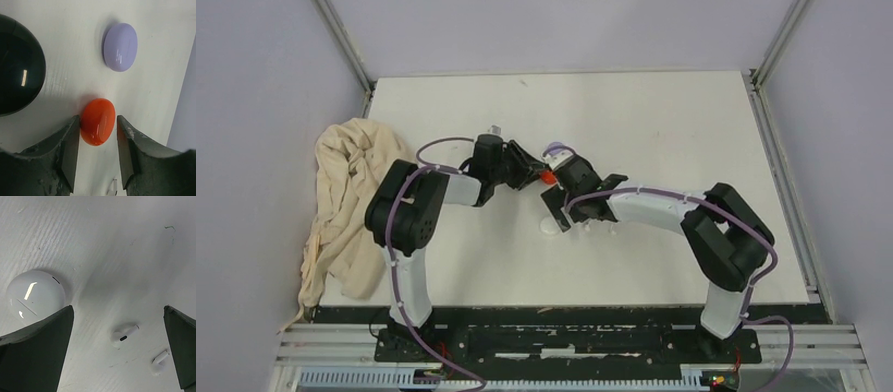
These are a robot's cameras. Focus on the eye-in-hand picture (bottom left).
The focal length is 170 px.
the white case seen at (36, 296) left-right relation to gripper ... left
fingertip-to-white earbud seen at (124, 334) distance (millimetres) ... 36
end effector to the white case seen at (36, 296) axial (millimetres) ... 14
